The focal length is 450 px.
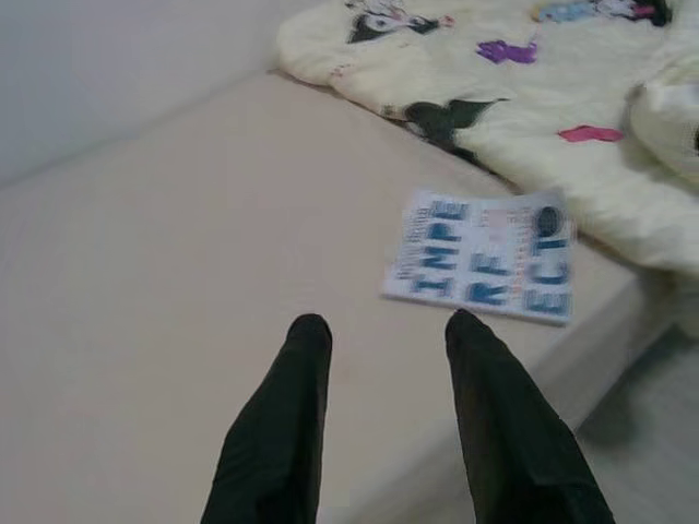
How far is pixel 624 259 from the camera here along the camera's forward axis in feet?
1.59

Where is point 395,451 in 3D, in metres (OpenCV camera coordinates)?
(0.039, 0.173, 0.401)

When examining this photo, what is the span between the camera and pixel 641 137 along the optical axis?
504 millimetres

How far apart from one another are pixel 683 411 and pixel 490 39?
767 millimetres

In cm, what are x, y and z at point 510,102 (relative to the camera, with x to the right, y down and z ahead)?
(23.2, -23.3, 65.0)

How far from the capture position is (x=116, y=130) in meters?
0.89

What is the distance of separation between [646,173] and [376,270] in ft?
1.06

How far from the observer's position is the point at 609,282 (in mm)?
472

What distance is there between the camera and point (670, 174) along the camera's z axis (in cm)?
48.8

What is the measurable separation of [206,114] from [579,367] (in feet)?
2.59

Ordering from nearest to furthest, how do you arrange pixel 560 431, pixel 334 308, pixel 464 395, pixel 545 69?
pixel 560 431
pixel 464 395
pixel 334 308
pixel 545 69

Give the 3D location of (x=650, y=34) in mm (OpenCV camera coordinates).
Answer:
(518, -393, 765)

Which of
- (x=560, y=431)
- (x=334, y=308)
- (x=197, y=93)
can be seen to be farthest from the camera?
(x=197, y=93)

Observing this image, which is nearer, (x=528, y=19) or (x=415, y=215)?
(x=415, y=215)

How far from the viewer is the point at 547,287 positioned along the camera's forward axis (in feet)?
1.51

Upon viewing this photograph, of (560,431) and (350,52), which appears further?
(350,52)

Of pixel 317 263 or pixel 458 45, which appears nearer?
pixel 317 263

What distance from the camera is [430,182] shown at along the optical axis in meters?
0.62

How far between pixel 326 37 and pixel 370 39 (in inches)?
3.63

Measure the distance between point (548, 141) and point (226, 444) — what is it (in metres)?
0.59

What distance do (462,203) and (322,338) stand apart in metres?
0.47

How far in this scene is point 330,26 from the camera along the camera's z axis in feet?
2.98

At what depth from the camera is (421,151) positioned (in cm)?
67.3
